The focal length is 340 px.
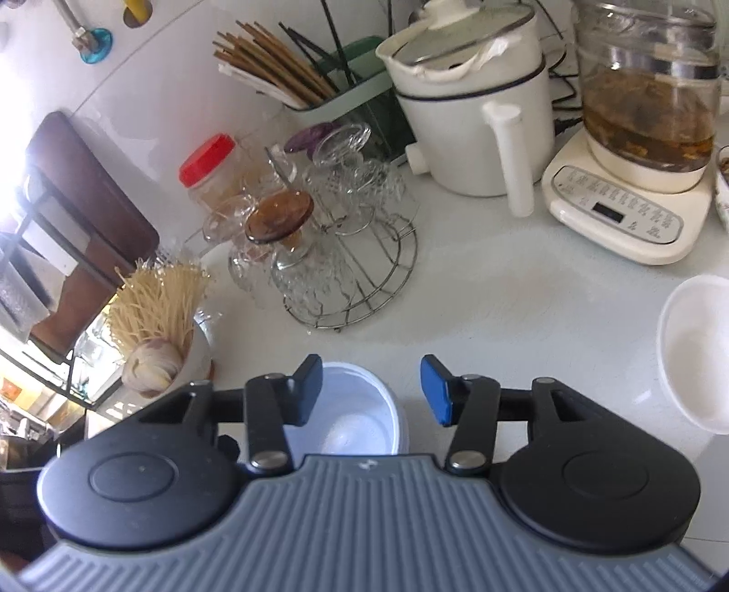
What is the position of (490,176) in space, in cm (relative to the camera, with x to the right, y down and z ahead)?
(12.5, -10.6, 32.1)

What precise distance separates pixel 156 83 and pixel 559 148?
1.742 feet

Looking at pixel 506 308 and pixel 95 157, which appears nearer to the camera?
pixel 506 308

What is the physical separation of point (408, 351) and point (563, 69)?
580mm

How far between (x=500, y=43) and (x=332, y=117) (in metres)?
0.224

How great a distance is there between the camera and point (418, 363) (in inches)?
10.80

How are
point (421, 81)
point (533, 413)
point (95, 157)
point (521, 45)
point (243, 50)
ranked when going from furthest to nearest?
point (95, 157) > point (243, 50) > point (421, 81) > point (521, 45) > point (533, 413)

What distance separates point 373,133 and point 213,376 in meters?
0.368

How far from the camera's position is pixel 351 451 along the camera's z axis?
248mm

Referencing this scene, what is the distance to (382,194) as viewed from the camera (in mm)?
312

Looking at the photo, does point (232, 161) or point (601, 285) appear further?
point (232, 161)

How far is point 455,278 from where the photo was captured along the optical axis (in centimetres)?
31.0

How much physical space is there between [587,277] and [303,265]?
9.73 inches

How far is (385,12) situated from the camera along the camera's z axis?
0.391 m

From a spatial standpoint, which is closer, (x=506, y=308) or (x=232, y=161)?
(x=506, y=308)

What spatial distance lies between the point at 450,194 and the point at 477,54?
7.09 inches

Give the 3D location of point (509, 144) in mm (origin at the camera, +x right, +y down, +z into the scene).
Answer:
(111, -107, 236)

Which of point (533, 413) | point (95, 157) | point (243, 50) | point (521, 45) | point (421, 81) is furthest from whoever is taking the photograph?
point (95, 157)

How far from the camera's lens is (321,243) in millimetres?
271

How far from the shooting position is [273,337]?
36.1 centimetres

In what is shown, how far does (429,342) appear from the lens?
0.926 feet

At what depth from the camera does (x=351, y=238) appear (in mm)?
394

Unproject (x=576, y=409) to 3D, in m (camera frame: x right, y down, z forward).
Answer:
(0.053, 0.034, 0.069)
